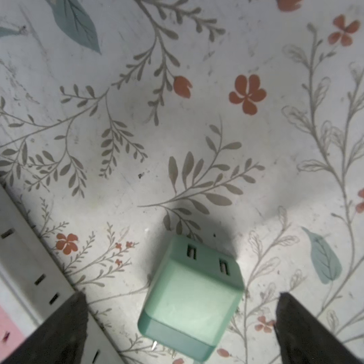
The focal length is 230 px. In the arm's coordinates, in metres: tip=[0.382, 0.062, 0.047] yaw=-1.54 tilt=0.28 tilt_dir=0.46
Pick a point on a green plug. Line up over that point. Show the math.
Green plug: pixel (191, 293)
Spot straight below the gripper: (183, 283)
Offset right in the picture ≈ 0.004 m
Offset up in the picture ≈ -0.005 m
Picture right, in the arm's axes = (cos(yaw), sin(yaw)) = (cos(-1.54), sin(-1.54)) = (0.031, -1.000)
Picture up, in the arm's axes = (-sin(yaw), cos(yaw)) = (1.000, 0.031)
Move = offset right × picture right + offset up × picture up = 0.004 × (0.031, -1.000) + (-0.005) × (1.000, 0.031) = (-0.005, -0.004) m
Target = tip + move = (0.382, 0.062) + (-0.005, -0.004) = (0.377, 0.058) m
Distance to move = √((-0.005)² + (-0.004)²) = 0.006 m
Already lined up (within 0.02 m)? 0.006 < 0.02, so yes
